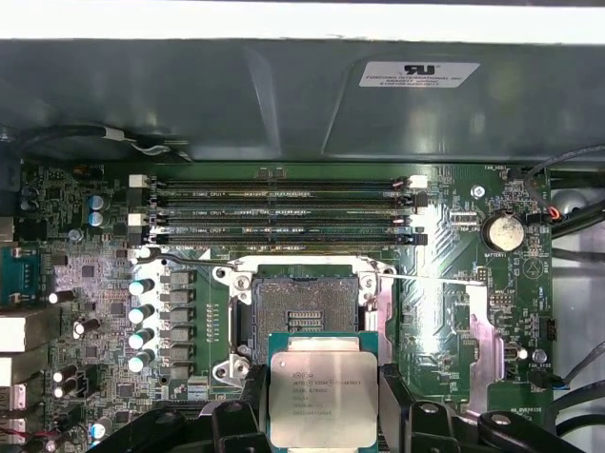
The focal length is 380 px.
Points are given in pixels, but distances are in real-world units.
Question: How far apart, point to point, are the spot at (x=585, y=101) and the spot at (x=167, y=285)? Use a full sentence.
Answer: The actual distance between the spot at (x=585, y=101) and the spot at (x=167, y=285) is close to 20.4 cm.

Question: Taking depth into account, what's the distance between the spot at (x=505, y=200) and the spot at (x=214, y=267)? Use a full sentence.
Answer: As the crow flies, the spot at (x=505, y=200) to the spot at (x=214, y=267) is 17.2 cm.

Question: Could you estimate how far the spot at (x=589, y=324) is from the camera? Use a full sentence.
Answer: The estimated depth of the spot at (x=589, y=324) from the camera is 23.0 cm.

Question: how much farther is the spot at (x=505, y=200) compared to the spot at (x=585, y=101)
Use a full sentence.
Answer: From the camera, the spot at (x=505, y=200) is more distant than the spot at (x=585, y=101) by 9.4 cm.

